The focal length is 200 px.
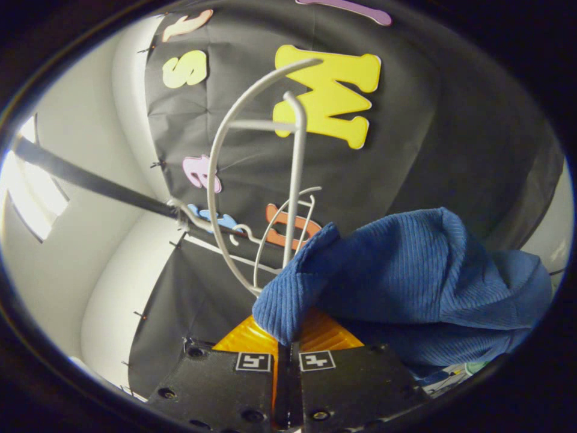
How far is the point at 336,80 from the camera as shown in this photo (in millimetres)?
392

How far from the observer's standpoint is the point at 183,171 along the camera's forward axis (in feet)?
2.900

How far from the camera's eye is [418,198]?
54.3cm

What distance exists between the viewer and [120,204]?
153.1 centimetres

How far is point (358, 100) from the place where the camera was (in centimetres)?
41.4

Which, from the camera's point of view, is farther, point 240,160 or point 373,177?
point 240,160

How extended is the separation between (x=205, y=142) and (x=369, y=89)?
665 millimetres

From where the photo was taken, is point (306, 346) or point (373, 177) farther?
point (373, 177)

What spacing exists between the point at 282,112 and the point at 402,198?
1.634 feet

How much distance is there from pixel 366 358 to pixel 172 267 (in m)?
1.532

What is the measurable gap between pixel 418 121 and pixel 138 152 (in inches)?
87.32

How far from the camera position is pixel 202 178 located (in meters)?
0.867

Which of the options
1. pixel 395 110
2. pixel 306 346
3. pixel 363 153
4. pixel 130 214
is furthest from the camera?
pixel 130 214

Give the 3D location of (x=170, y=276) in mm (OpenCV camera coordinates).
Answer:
(-875, 498, 1174)

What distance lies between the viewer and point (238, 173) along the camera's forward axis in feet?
2.431

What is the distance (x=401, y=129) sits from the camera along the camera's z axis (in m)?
0.424

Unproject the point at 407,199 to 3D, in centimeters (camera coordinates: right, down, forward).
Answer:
(40.0, -6.8, 56.1)

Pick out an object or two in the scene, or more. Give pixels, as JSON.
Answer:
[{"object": "booth wall", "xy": [97, 150]}, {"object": "garment", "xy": [416, 282]}]
